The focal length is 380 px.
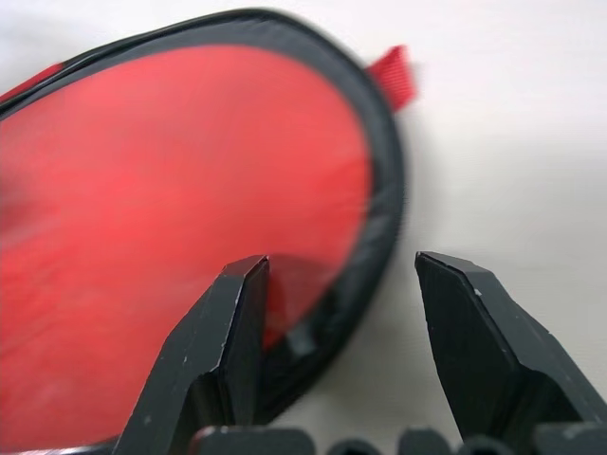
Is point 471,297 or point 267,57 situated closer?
point 471,297

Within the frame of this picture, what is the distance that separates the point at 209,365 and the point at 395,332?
58 mm

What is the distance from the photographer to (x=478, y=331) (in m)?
0.069

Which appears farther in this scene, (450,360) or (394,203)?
(394,203)

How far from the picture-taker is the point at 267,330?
96 mm

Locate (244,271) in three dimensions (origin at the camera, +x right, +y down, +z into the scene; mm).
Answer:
(-12, 9, 81)

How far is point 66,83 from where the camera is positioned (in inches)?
6.87

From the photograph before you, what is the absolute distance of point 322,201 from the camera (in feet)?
0.373

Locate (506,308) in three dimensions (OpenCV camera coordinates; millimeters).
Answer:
(39, 15, 69)

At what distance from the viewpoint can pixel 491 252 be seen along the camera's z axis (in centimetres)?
11.4

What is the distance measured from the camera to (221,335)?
6.5 centimetres

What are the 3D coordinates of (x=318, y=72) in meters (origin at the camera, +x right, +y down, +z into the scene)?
(0.008, -0.061, 0.147)

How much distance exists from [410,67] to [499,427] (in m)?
0.134

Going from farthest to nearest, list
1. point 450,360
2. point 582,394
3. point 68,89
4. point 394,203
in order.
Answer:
point 68,89 > point 394,203 > point 450,360 > point 582,394

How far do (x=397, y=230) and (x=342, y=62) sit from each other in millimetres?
79

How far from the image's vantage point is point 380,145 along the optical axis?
0.405 feet

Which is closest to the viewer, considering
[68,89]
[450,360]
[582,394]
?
[582,394]

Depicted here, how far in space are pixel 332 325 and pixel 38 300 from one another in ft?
0.301

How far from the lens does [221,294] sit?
7.4 centimetres

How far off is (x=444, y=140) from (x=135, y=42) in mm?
150

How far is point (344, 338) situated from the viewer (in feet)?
0.327

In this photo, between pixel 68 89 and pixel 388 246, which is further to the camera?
pixel 68 89
